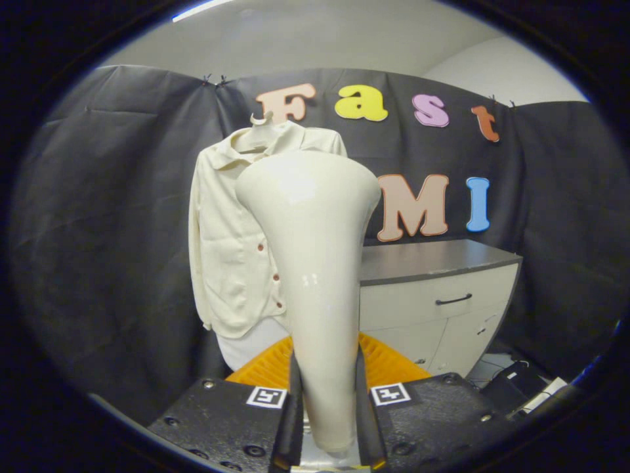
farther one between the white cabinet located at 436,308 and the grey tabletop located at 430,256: the grey tabletop
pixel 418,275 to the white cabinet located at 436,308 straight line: 130mm
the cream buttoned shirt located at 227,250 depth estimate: 495mm
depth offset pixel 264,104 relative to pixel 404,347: 293mm
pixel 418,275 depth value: 433mm
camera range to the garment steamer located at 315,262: 105mm
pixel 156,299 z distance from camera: 527mm
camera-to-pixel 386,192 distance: 814mm
